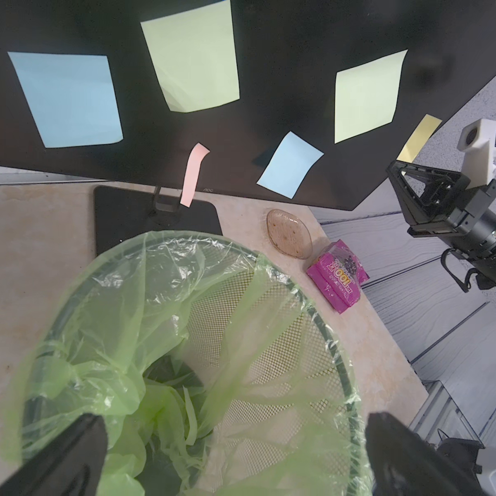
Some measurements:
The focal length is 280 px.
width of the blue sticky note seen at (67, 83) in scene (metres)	0.076
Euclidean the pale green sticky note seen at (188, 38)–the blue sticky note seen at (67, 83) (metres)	0.112
